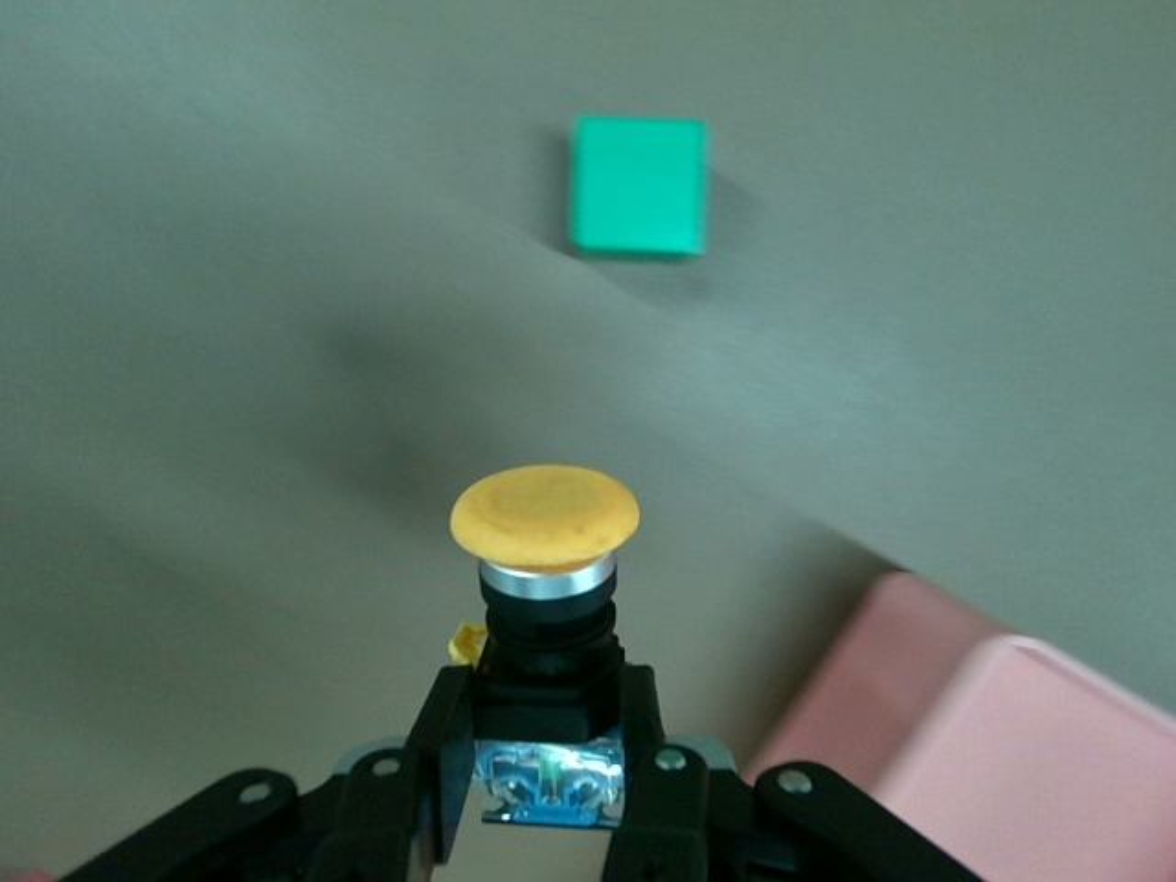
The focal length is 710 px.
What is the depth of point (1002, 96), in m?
0.309
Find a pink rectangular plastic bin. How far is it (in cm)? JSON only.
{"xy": [1022, 761], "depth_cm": 36.0}
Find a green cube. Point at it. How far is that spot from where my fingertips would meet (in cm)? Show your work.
Where the fingertips would meet: pixel (545, 702), depth ≈ 16.4 cm
Green cube: pixel (638, 169), depth ≈ 26.5 cm
Forward = object depth - fingertip depth = 26.5 - 16.4 = 10.1 cm
Right of the fingertips ≈ 2.8 cm
Down from the fingertips ≈ -16.2 cm
Total distance = √(forward² + right² + down²) = √(10.1² + 2.8² + (-16.2)²) = 19.3 cm
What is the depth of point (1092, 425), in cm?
33.2
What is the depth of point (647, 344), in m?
0.328
